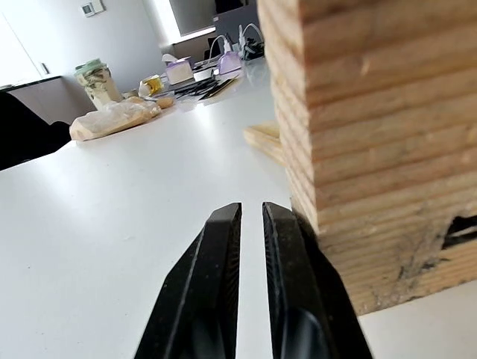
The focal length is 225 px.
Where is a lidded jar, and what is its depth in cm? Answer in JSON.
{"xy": [96, 77], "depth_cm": 58.2}
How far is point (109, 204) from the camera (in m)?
0.256
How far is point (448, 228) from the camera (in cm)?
7.6
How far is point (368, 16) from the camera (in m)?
0.041
